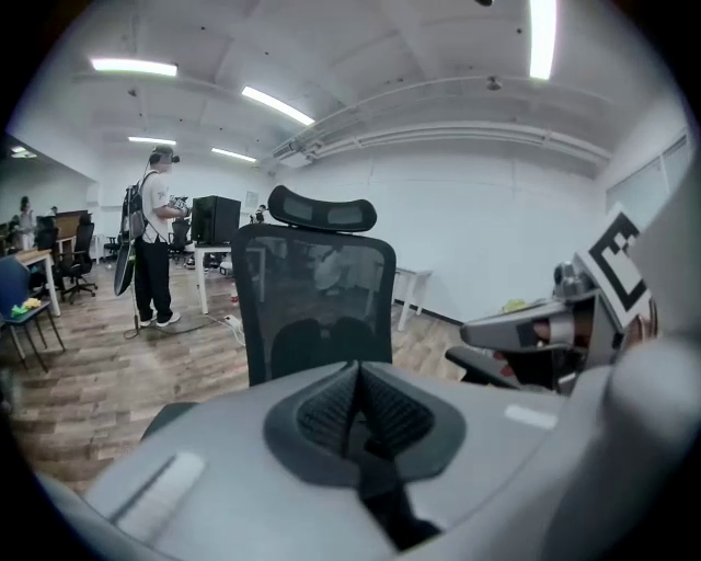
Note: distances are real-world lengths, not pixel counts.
**The point at (219, 288) to the point at (311, 251), how far? Round it.**
Roughly 2.6m.

**Which is the closer of the two, the point at (385, 316) or the point at (467, 169)?**
The point at (385, 316) is closer to the camera.

**How far away does the point at (219, 288) sit from the point where this was shot? Round it.**
Looks like 2.2m.

**What's the camera depth reading for the point at (311, 251)? Round it.**
Maybe 0.5m.

**Which one is deeper in the image, the point at (446, 342) or the point at (375, 232)?**
My answer is the point at (375, 232).

**How far apart, point to point, are the point at (446, 342) and the point at (371, 150)? Round it.**
About 3.7m, straight-line.

**Could you tell me how far apart the point at (375, 232) and the point at (385, 316) really are? Round it.**
~2.7m

